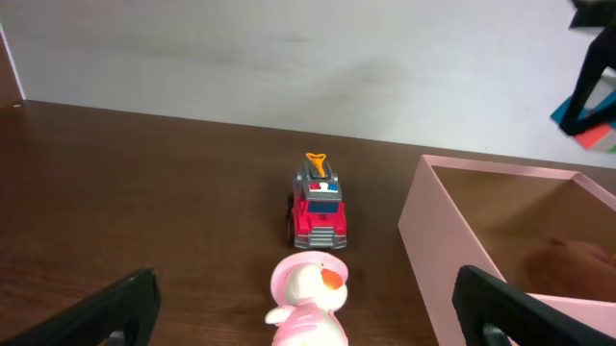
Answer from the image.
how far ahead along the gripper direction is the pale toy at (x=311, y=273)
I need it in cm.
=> About 12.0 cm
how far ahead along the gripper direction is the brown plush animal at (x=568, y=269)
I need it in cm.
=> About 18.4 cm
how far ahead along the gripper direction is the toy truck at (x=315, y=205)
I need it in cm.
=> About 19.7 cm
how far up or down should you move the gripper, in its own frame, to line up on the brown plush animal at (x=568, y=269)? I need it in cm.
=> Down: 16.7 cm
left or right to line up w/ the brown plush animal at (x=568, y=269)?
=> Right
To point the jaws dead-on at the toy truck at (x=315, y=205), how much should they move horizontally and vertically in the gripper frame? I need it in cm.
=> Right: 0.7 cm, down: 9.4 cm
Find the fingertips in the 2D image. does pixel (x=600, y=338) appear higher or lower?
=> Lower
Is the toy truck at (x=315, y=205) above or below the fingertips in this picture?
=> Above
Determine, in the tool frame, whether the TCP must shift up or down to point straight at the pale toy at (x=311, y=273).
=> Down
